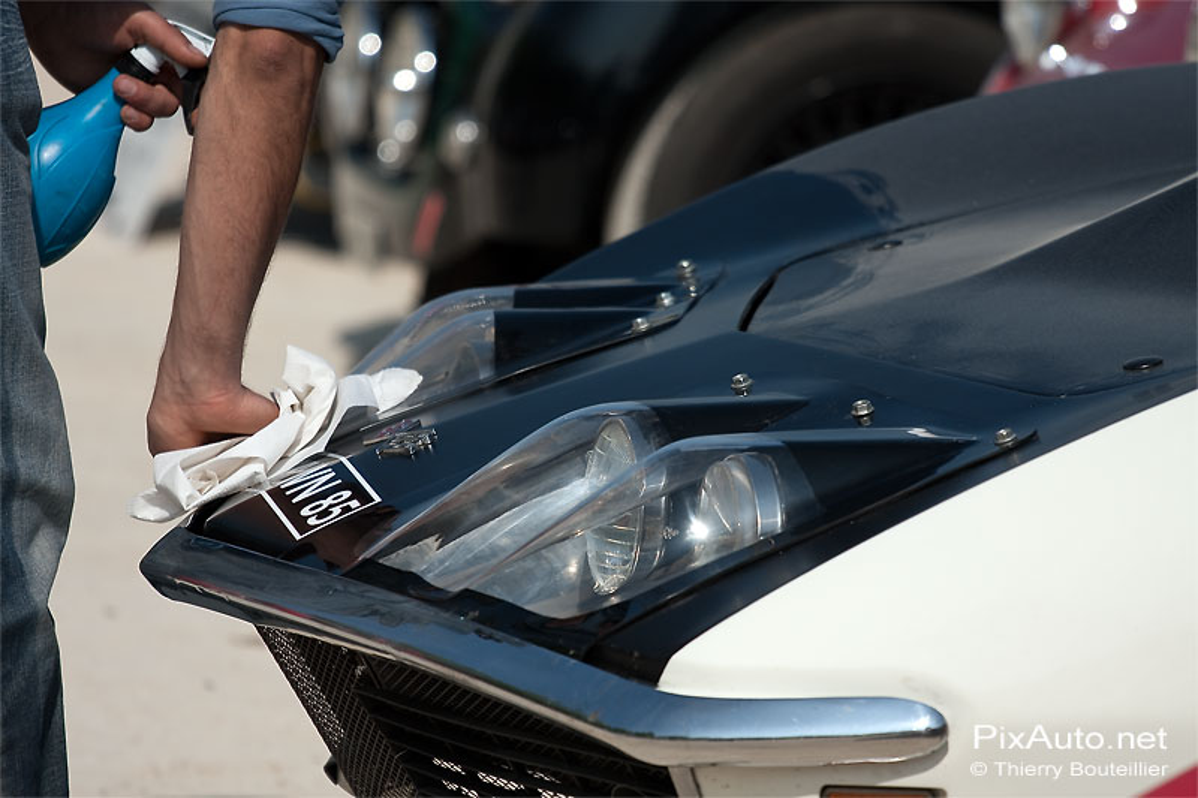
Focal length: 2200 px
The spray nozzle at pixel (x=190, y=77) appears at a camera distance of 7.3 feet.
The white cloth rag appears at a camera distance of 6.7 feet.
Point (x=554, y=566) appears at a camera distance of 5.8 feet.
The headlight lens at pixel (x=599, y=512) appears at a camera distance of 5.8 feet.
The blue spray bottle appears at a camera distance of 7.0 feet.
